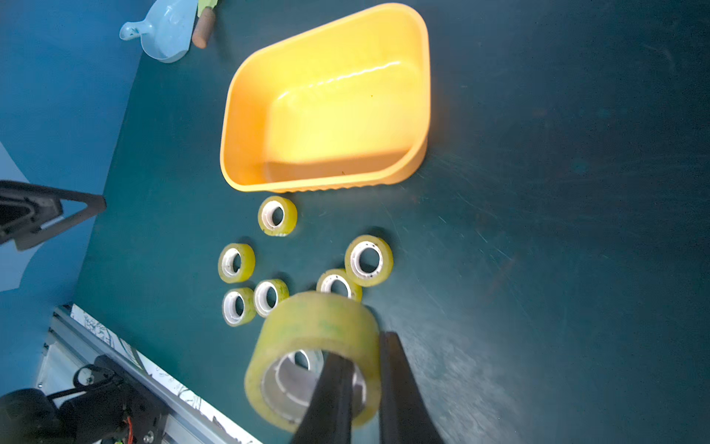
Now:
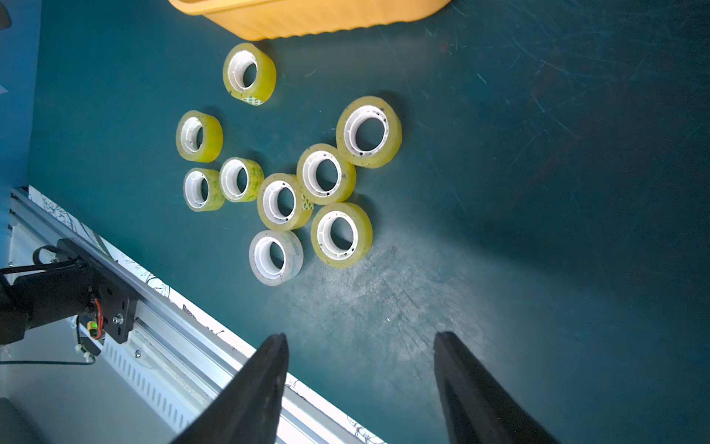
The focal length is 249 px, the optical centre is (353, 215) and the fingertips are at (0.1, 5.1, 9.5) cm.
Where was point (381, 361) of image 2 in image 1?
out of view
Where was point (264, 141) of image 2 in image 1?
[289, 263]
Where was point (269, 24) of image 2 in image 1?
[293, 188]
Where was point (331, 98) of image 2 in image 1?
[339, 231]
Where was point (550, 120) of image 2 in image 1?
[492, 248]
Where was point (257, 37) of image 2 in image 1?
[283, 191]
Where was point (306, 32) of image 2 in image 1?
[317, 189]
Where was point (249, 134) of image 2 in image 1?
[276, 258]
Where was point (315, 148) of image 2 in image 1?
[329, 272]
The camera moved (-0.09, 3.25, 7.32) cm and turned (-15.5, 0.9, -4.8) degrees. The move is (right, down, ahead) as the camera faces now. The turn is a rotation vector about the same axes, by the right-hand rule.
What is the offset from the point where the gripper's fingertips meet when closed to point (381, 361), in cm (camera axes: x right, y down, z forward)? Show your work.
Same point in image 1: out of view, so can't triangulate
Depth ≈ 20.3 cm
Right of the camera ≈ 2.3 cm
Down from the camera ≈ 11.1 cm
From the fingertips = (right, down, depth) − fingertips = (2.3, 11.1, 20.3) − (0.1, 5.1, 9.5) = (2.2, 6.0, 10.8) cm
Is that point where the fingertips would close? no
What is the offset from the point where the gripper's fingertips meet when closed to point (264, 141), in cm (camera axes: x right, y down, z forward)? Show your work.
Same point in image 1: (289, 263)
Lens distortion: small, but non-square pixels can throw off triangulation
Depth ≈ 24.3 cm
Right of the camera ≈ -8.6 cm
Down from the camera ≈ -6.7 cm
From the fingertips = (right, down, depth) − fingertips = (-8.6, -6.7, 24.3) − (0.1, 5.1, 9.5) = (-8.7, -11.8, 14.8) cm
Is that point where the fingertips would close? no
